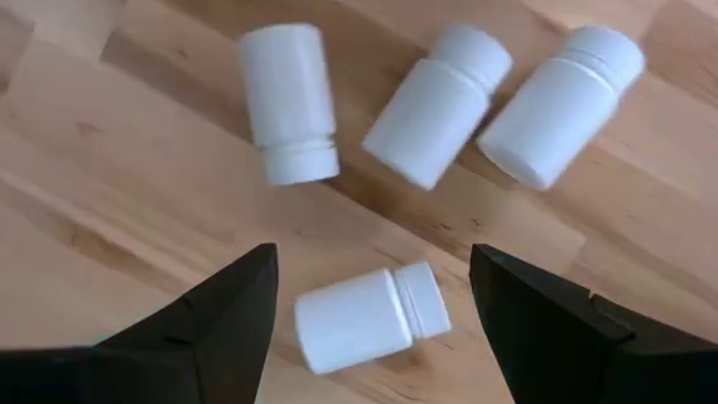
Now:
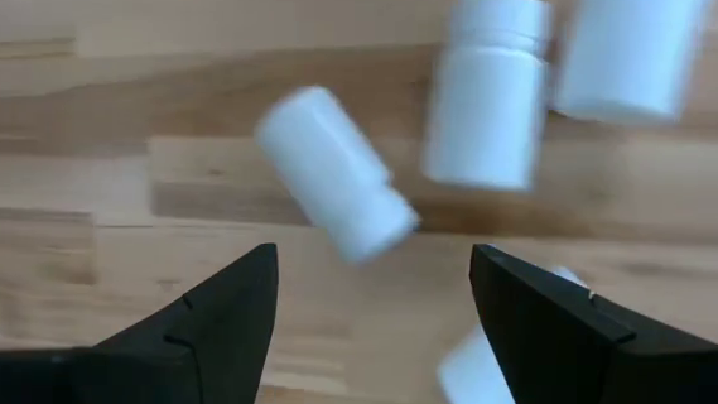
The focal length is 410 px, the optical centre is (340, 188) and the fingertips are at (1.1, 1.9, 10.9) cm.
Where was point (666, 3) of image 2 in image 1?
[585, 108]
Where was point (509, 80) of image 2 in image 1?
[462, 105]
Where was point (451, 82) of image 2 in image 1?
[418, 83]
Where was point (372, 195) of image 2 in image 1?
[315, 139]
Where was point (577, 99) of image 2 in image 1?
[496, 142]
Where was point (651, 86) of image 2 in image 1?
[550, 160]
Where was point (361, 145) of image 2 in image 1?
[324, 94]
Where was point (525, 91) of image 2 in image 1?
[468, 120]
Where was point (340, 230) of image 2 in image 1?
[275, 156]
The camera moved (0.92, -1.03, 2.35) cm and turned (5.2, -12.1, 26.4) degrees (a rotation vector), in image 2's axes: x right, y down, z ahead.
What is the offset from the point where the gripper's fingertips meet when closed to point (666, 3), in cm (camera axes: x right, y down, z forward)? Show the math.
In image 1: (585, 108)
Lens distortion: small, but the point shifts too little to triangulate reliably
Depth by eye ≈ 13.3 cm
Right of the camera ≈ 10.7 cm
Down from the camera ≈ -6.1 cm
Offset = (right, down, depth) − fingertips = (10.7, -6.1, 13.3) − (1.1, 1.9, 10.9) = (9.6, -8.0, 2.4) cm
Is that point where the fingertips would close? no
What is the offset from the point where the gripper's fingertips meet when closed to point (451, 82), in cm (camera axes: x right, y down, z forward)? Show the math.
In image 1: (418, 83)
Lens distortion: small
With the camera's turn undone = (418, 83) rotated by (-5.2, 12.1, -26.4) degrees = (457, 72)
Shift in y = 72 − 82 = -10 px
Pixels from centre = 72 − 188 = -116 px
Depth = (focal length × move down − pixels from centre × move ahead) ÷ shift = (410 × (-1.03) − (-116) × 2.35) ÷ (-10) = (-422.3 − (-272.6)) ÷ (-10) = -149.7 ÷ (-10) = 15.0 cm
Right of the camera = (x − centre x) × depth ÷ focal length = (451 − 340) × 15.0 ÷ 410 = 4.1 cm
Down from the camera = (y − centre y) × depth ÷ focal length = (82 − 188) × 15.0 ÷ 410 = -3.9 cm
Offset = (right, down, depth) − fingertips = (4.1, -3.9, 15.0) − (1.1, 1.9, 10.9) = (3.0, -5.8, 4.1) cm
Is that point where the fingertips would close? no
